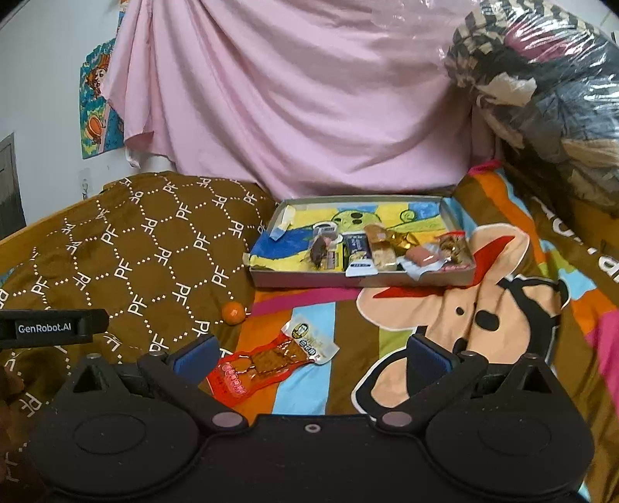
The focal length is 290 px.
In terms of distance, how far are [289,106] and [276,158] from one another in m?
0.13

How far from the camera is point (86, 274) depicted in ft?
1.15

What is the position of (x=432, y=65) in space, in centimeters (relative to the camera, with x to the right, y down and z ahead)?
(29.4, -49.4, 53.8)

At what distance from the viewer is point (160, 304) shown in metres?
0.40

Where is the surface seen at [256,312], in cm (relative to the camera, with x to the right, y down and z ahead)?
(-8.8, 7.2, 44.1)

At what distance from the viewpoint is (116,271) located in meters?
0.38

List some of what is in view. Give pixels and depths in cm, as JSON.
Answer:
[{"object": "small orange ball", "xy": [233, 312], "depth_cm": 41.1}, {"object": "shallow grey tray", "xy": [309, 279], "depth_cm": 43.8}, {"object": "pink sheet", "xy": [309, 115], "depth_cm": 59.7}, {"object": "red snack packet", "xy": [255, 367], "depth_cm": 34.7}, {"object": "colourful cartoon blanket", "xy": [483, 309], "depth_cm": 34.8}, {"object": "white packet", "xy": [311, 342], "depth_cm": 37.8}]

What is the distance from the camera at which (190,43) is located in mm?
487

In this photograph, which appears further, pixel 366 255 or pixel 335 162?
pixel 335 162

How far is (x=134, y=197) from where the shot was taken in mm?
460

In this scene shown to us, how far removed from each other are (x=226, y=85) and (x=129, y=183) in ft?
1.04

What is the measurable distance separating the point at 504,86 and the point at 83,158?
1.12m

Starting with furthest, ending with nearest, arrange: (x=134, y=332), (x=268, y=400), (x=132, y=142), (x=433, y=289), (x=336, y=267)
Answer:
(x=132, y=142), (x=336, y=267), (x=433, y=289), (x=134, y=332), (x=268, y=400)

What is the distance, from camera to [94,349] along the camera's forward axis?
0.870ft

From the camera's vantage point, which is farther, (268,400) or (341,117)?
(341,117)

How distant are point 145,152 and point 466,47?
808 millimetres

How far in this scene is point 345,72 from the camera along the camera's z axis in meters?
0.56

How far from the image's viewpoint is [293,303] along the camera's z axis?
431mm
